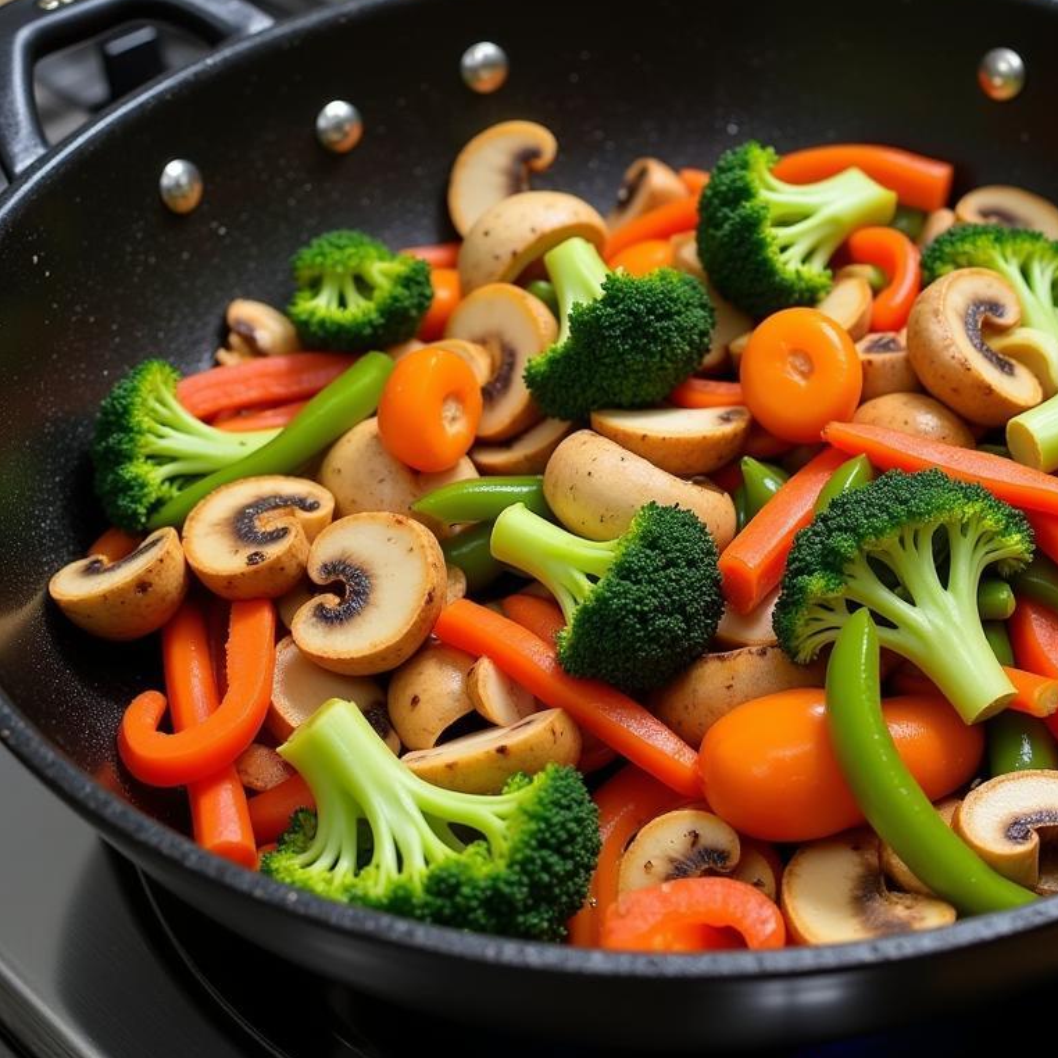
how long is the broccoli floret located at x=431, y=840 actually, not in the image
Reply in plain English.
That's around 2.5 in.
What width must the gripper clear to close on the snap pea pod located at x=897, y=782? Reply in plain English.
Just about 0.4 in.
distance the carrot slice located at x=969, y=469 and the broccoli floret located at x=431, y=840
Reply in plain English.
Close to 5.5 in.
